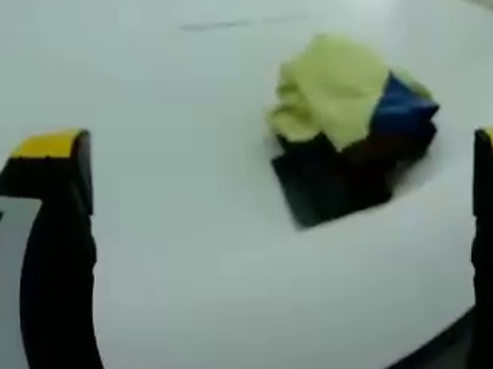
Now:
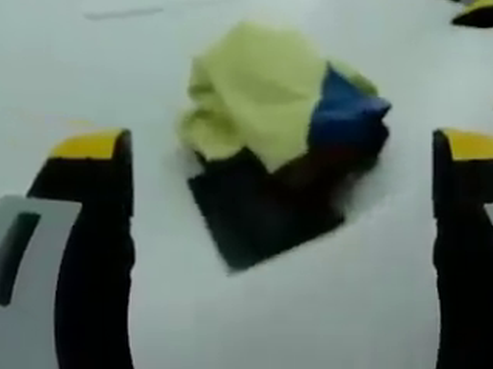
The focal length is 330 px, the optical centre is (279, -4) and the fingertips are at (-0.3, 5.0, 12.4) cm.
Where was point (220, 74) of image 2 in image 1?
[302, 77]
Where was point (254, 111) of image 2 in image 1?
[328, 105]
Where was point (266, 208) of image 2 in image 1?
[331, 182]
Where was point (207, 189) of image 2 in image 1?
[286, 167]
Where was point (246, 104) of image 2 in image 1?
[322, 99]
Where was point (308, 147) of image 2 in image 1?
[369, 132]
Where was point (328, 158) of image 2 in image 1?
[384, 143]
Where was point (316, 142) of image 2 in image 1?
[375, 129]
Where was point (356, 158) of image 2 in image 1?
[407, 148]
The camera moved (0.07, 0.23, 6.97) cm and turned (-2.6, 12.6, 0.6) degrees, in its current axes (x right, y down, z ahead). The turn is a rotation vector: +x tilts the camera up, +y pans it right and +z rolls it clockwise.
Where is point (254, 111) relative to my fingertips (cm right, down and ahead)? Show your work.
Same point in image 1: (328, 105)
Lens distortion: small
Corrected for the turn = (328, 105) rotated by (2.6, -12.6, -0.6) degrees = (256, 88)
Disparity in y = 88 − 111 = -23 px
Pixels from centre = 88 − (-4) = 92 px
Depth = (focal length × move down − pixels from centre × move ahead) / disparity = (330 × 0.23 − 92 × 6.97) / (-23) = (75.9 − 641.24) / (-23) = -565.34 / (-23) = 24.6 cm
Right of the camera ≈ -2.0 cm
Down from the camera ≈ 9.1 cm
Offset = (right, down, depth) − fingertips = (-2.0, 9.1, 24.6) − (-0.3, 5.0, 12.4) = (-1.7, 4.1, 12.2) cm
Between the fingers? no
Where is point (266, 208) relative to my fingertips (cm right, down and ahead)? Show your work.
Same point in image 1: (331, 182)
Lens distortion: too large to triangulate
Depth ≈ 21.0 cm
Right of the camera ≈ -1.0 cm
Down from the camera ≈ 15.9 cm
Offset = (right, down, depth) − fingertips = (-1.0, 15.9, 21.0) − (-0.3, 5.0, 12.4) = (-0.7, 10.9, 8.6) cm
Between the fingers? no
